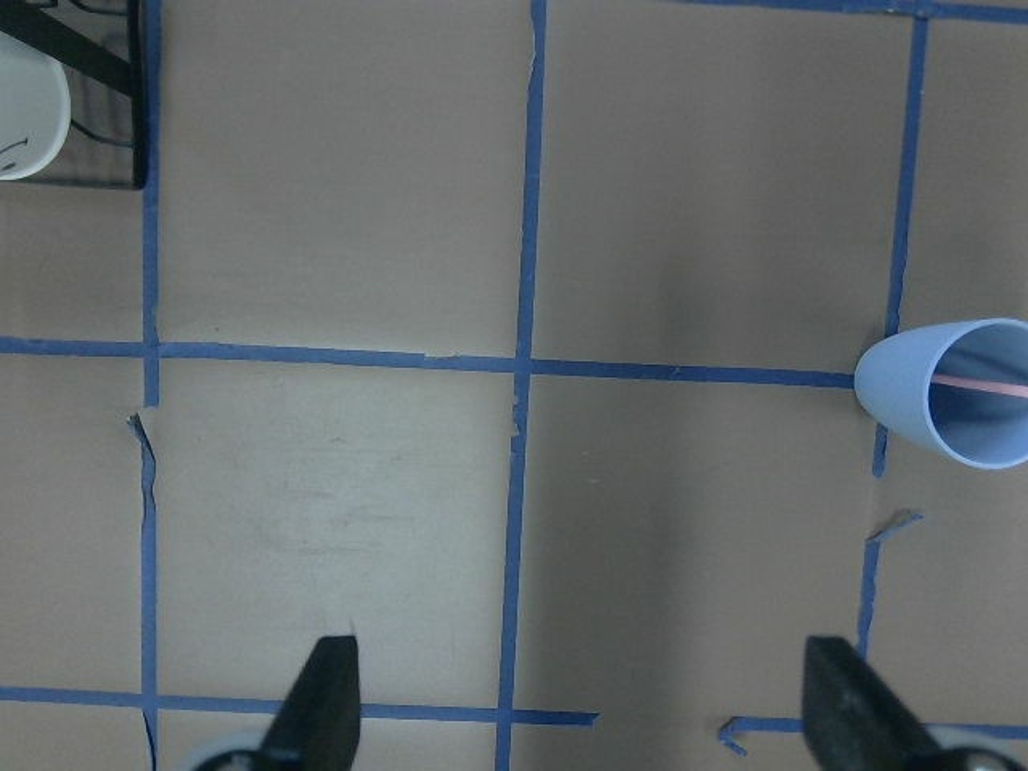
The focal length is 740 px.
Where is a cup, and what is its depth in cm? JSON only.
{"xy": [948, 395], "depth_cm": 47.8}
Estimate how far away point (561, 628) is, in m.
0.500
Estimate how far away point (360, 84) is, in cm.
46.6
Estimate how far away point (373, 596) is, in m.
0.496
